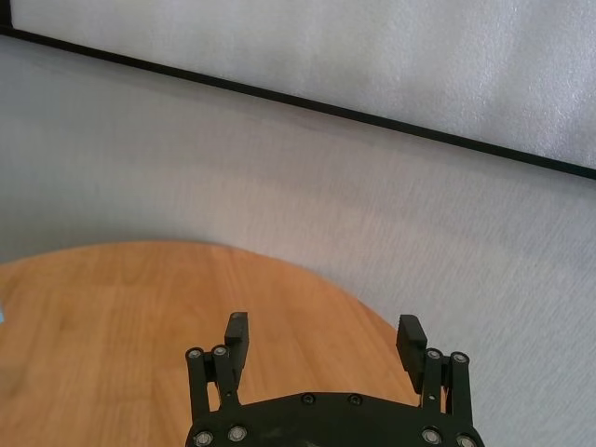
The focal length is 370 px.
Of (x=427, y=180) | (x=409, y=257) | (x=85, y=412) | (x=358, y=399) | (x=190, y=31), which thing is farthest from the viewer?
(x=409, y=257)

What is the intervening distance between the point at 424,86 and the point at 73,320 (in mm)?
472

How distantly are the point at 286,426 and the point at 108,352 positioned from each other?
1.088 feet

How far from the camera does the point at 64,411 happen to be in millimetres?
304

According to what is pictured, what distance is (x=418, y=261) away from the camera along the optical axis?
1.782ft

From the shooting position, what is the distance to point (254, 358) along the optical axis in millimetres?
396

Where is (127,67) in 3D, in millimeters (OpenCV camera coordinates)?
(-238, -220, 507)

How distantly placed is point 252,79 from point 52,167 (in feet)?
1.261

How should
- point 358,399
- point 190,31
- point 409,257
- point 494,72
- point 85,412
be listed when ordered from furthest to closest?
point 409,257
point 190,31
point 494,72
point 85,412
point 358,399

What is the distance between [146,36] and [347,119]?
27.4 centimetres

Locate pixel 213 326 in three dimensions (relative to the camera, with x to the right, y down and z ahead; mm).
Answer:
(-98, 117, 427)

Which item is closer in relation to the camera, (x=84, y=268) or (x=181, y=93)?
(x=84, y=268)

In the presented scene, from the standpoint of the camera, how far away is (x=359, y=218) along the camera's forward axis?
53.4 centimetres

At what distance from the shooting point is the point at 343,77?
44.1 centimetres

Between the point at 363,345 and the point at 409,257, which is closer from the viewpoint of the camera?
the point at 363,345

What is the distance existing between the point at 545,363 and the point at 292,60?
0.588 meters

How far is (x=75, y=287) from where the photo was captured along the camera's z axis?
1.436 ft

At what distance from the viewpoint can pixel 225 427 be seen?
0.101m

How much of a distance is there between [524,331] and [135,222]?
0.642m

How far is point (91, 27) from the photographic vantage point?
0.462 metres

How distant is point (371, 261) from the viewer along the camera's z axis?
558 mm

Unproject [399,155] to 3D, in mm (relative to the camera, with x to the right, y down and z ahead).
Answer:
(135, -94, 486)

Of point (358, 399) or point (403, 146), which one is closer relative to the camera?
point (358, 399)
